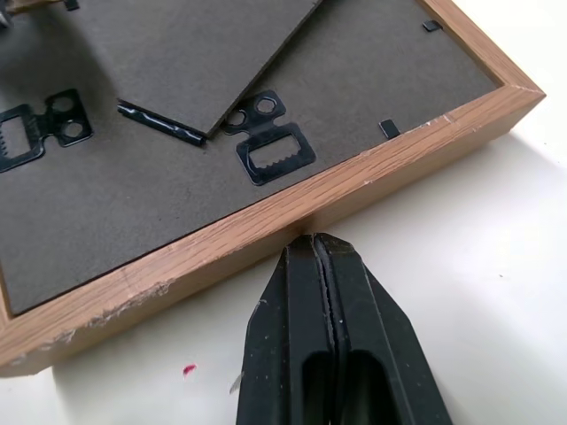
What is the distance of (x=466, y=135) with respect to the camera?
0.334ft

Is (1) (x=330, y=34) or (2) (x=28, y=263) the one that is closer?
(2) (x=28, y=263)

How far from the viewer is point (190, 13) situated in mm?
123

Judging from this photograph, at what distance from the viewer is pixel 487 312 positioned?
102 millimetres

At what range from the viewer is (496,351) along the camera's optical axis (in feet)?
0.32

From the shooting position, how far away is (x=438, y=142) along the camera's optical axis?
100 mm

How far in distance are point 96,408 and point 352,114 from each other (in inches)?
4.42

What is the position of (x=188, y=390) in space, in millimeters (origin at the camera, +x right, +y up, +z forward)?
(-25, -49, 96)

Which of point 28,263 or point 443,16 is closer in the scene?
point 28,263

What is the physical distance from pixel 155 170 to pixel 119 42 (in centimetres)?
5.7

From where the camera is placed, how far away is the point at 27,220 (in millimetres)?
94

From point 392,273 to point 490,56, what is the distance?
78mm

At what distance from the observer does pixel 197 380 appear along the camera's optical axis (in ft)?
0.32

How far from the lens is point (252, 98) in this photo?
111mm

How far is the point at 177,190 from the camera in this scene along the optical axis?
0.10 m

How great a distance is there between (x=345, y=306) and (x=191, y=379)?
0.06m

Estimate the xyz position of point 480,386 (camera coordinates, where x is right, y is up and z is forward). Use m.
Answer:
(0.055, -0.047, 0.094)

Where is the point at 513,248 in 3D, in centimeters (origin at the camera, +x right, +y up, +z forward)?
(7.5, -1.2, 11.1)

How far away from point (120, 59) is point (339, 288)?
0.11 metres

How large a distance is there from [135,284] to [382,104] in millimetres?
89

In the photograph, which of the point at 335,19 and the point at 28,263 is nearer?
the point at 28,263
